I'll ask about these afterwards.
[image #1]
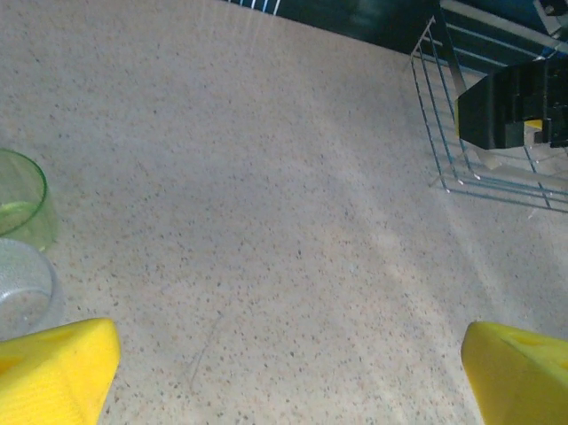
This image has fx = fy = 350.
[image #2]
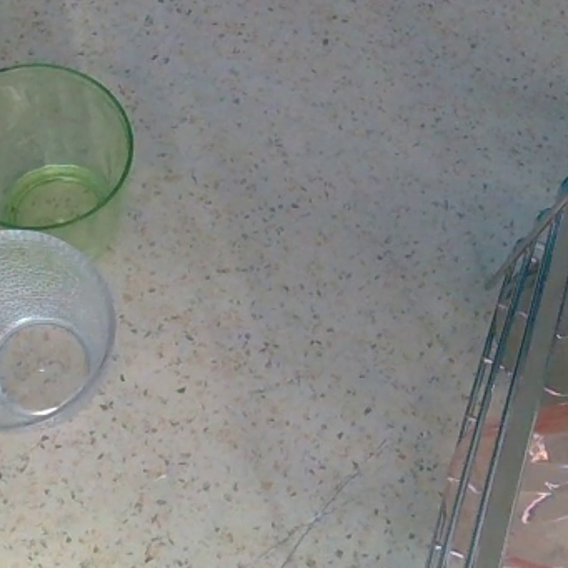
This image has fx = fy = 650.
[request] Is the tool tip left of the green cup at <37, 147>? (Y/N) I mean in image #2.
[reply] N
